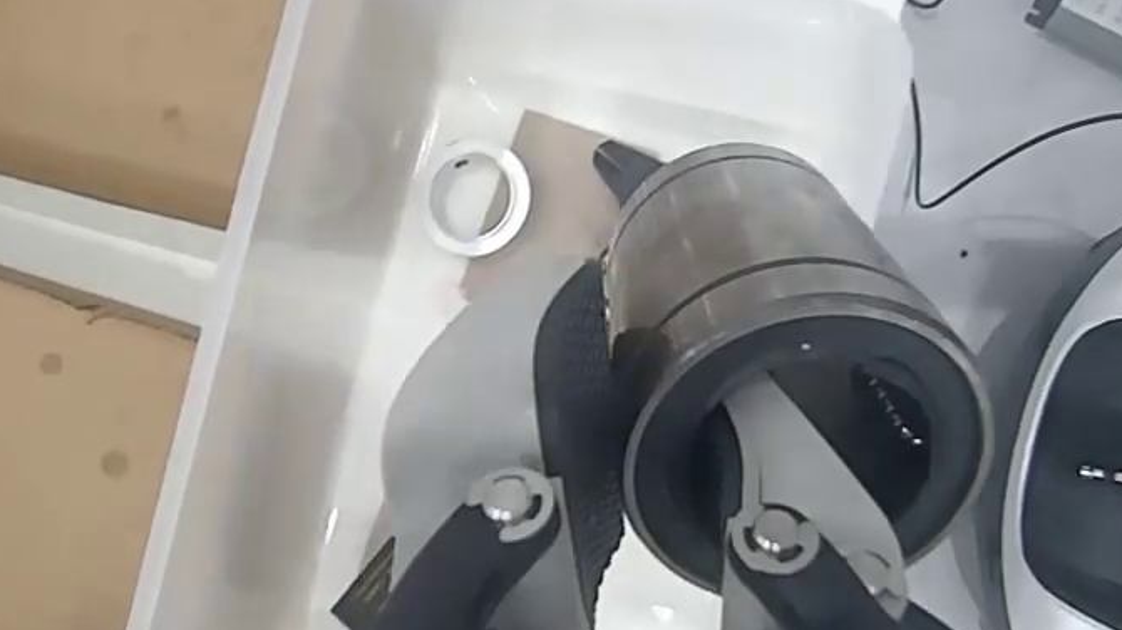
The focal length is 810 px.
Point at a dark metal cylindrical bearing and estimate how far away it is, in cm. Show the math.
Position in the image: (737, 257)
Edges: (630, 374), (960, 341)
Span in the image = √((960 - 630)² + (374 - 341)²) = 332 px
Physical span ≈ 4.7 cm
Depth = focal length × physical span / span in the image = 810 × 4.7 / 332 = 11.5 cm
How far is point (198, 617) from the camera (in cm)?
27.6
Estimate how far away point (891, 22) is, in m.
0.24
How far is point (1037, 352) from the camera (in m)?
0.92
